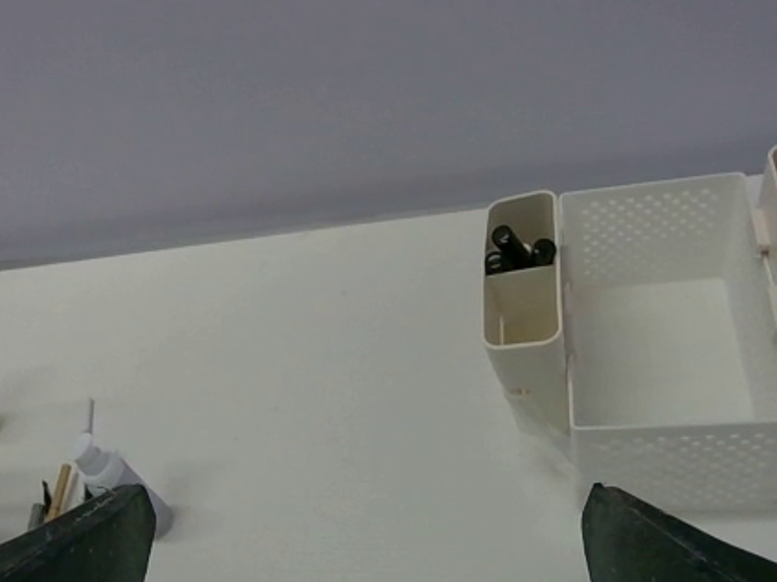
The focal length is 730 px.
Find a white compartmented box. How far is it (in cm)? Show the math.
Location: (649, 353)
Opposite edges: (669, 180), (731, 509)
Size in pixels = √((731 - 669)² + (509 - 180)²) = 335 px
True size ≈ 22.1 cm
Depth = focal length · true size / size in pixels = 730 · 22.1 / 335 = 48.2 cm
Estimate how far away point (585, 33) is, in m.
0.552
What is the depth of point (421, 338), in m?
0.590
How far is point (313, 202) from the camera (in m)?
0.727
